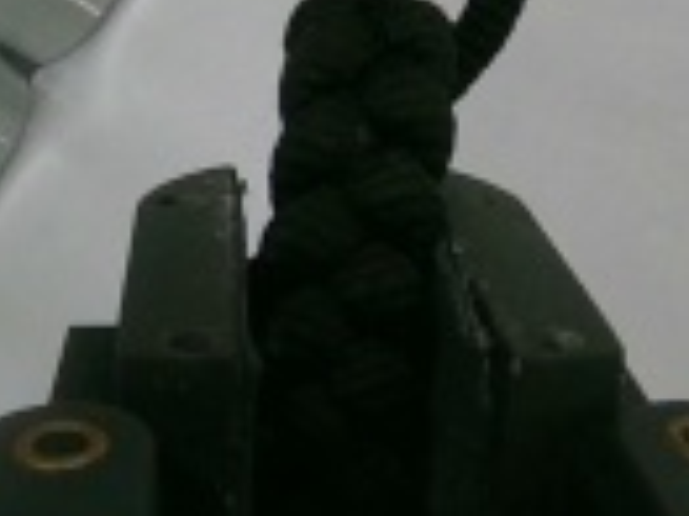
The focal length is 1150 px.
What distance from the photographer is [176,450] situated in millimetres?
74

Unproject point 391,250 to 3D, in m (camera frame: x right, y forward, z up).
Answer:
(0.003, 0.085, 0.001)

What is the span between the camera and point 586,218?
0.17 m

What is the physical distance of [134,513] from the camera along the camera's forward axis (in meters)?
0.06

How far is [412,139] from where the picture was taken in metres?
0.08

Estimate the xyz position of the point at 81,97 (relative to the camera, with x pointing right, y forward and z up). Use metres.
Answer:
(-0.042, 0.181, 0.026)

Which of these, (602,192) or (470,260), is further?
(602,192)

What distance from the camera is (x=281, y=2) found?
17.9 centimetres

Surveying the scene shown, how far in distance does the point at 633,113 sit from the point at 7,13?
91 mm

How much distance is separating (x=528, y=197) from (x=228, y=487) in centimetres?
10.5

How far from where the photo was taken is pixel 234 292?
8.2 cm

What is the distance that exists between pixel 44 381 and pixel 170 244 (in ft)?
0.32

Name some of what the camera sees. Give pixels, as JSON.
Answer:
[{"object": "black braided cord", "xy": [355, 313]}]

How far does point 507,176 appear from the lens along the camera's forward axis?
6.78 inches

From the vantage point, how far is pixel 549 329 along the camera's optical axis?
2.92 inches

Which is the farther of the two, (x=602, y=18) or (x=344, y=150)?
(x=602, y=18)

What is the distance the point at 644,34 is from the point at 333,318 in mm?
106
